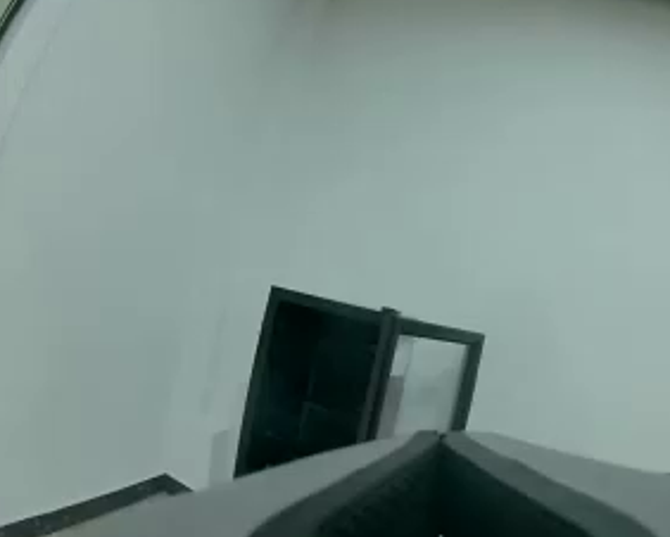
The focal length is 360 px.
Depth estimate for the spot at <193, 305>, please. 159 cm
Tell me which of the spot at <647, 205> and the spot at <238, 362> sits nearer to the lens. The spot at <647, 205>
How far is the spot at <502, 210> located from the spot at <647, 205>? 54 cm
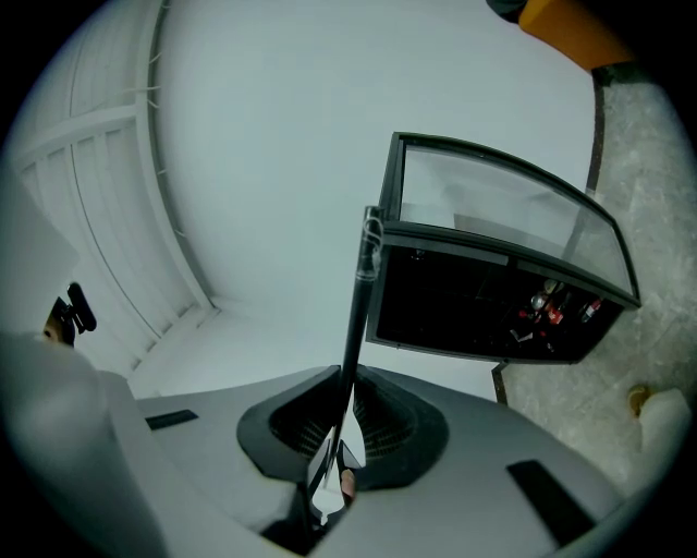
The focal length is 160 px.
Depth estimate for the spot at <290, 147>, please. 53 cm
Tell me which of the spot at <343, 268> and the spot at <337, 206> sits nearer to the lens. The spot at <337, 206>
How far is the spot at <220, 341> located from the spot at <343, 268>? 127 cm
